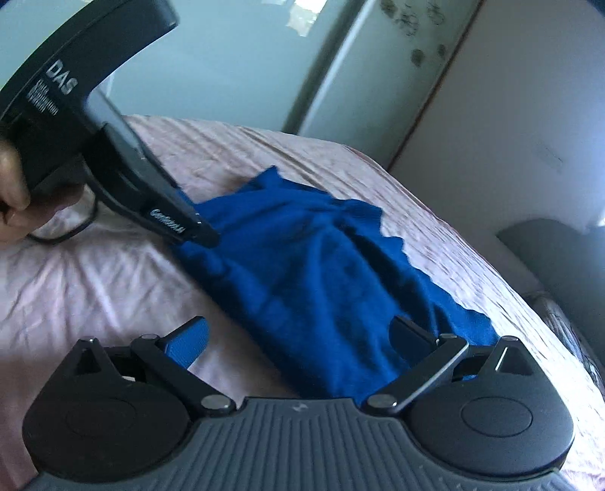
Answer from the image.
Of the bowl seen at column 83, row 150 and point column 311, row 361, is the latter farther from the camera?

I can't answer that: there isn't a bowl in the photo.

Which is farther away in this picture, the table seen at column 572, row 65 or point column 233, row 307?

I can't find the table in this picture.

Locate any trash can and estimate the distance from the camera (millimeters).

I don't see the trash can anywhere in the frame.

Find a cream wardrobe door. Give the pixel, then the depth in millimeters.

column 384, row 82, 1059mm

